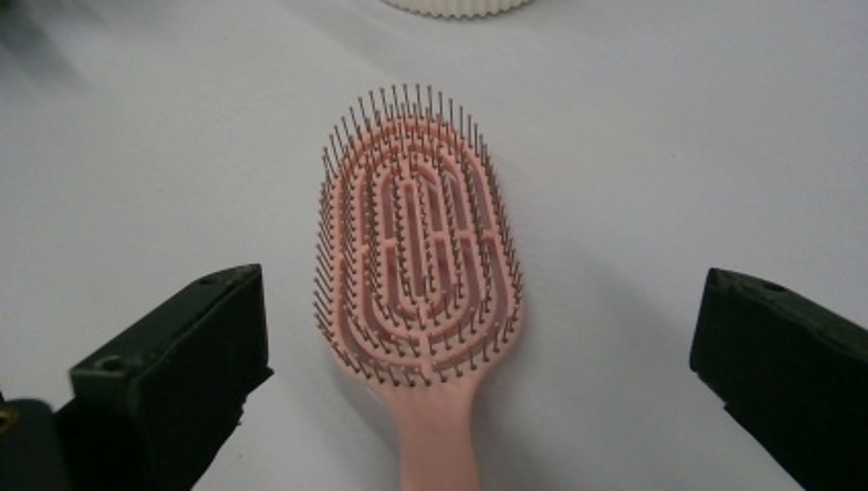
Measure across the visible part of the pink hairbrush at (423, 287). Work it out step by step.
True size ≈ 7.7 cm
Edge pixels: (318, 287), (521, 287)
Apparent size = 521 - 318 = 203 px
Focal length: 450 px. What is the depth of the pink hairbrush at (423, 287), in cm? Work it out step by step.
Distance = focal length * true size / apparent size = 450 * 7.7 / 203 = 17.1 cm
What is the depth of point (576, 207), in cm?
18.2
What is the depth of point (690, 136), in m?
0.197
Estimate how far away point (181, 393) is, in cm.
6.3
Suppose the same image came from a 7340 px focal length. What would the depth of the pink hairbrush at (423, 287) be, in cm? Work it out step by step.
Distance = focal length * true size / apparent size = 7340 * 7.7 / 203 = 278.4 cm
